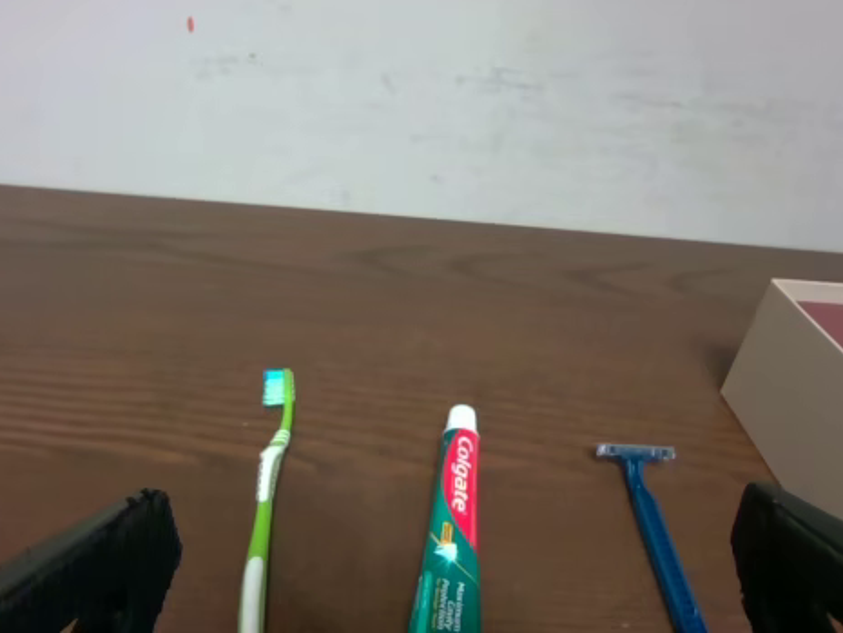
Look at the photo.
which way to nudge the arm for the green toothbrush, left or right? Left, judging by the image.
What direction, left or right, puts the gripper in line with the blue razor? My answer: right.
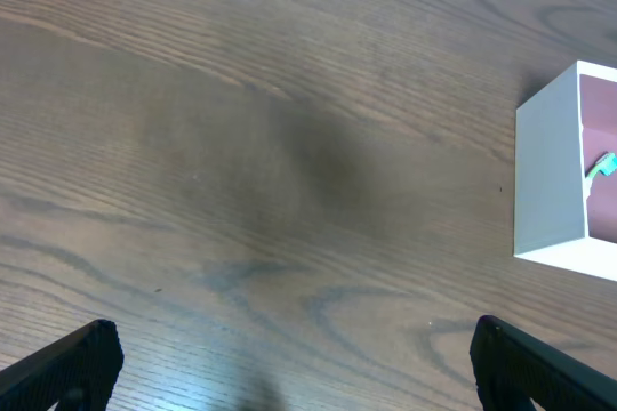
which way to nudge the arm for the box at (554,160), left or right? Right, judging by the image.
